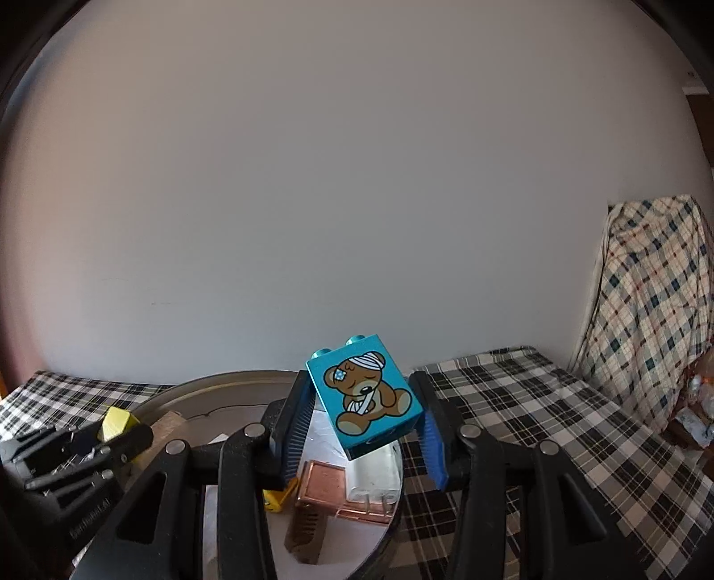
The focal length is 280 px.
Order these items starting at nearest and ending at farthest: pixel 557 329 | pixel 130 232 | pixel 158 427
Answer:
pixel 158 427
pixel 130 232
pixel 557 329

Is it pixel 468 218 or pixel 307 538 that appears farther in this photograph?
pixel 468 218

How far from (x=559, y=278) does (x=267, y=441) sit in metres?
0.542

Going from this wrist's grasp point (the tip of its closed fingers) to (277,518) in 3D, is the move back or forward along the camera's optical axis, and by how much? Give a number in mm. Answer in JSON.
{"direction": "forward", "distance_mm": 31}

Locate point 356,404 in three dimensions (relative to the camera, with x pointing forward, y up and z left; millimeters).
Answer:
(91, -34, 1)

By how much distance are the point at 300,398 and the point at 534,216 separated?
463 millimetres

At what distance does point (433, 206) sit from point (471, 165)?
0.308ft

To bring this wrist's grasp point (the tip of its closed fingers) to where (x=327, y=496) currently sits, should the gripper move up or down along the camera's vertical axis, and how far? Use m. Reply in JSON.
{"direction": "down", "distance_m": 0.095}

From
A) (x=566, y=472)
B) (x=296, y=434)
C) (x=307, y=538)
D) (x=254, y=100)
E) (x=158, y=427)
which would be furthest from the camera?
(x=254, y=100)

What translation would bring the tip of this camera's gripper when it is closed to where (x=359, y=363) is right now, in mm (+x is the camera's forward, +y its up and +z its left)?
(-28, 15, 1)

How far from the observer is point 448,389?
0.350 meters

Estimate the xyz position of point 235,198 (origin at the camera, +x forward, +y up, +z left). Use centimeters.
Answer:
(31.7, 14.4, 16.3)

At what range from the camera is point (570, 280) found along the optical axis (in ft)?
1.392

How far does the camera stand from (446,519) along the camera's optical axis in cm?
16.1

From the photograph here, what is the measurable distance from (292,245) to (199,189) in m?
0.160

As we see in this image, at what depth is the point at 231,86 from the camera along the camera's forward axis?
0.263 m

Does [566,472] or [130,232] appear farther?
[130,232]

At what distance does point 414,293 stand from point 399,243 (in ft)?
0.244

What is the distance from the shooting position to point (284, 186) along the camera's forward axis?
32.2cm

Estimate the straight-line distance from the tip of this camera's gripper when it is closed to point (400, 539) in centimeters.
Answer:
14.1

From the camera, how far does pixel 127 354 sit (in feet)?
1.129

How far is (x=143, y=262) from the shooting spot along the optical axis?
12.49 inches

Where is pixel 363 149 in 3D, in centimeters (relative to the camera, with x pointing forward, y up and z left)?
(32.0, 20.8, -0.6)

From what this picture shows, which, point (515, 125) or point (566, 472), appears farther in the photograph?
point (515, 125)

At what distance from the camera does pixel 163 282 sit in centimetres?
33.0

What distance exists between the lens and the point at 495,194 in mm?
358

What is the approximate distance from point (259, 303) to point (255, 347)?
0.067m
